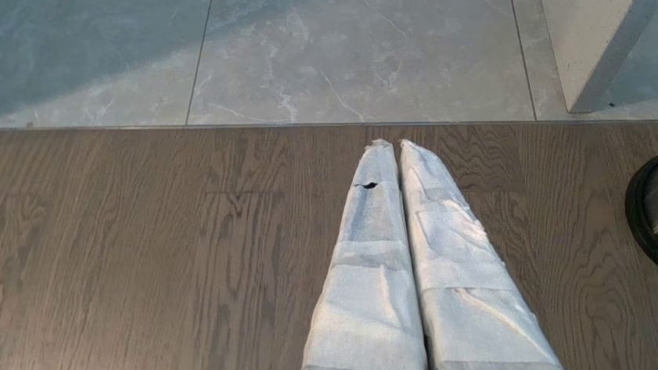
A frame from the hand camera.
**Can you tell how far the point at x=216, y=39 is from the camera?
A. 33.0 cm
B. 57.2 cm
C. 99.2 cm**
C

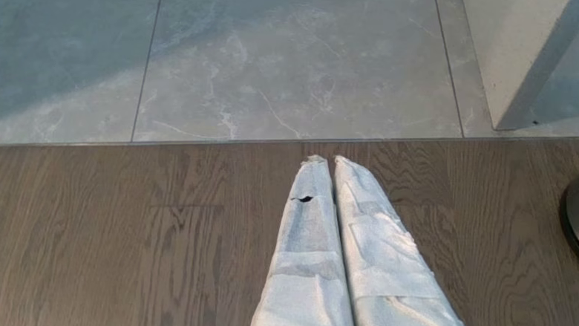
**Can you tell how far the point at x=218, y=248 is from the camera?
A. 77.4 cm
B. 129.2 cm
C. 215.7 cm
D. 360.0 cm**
A

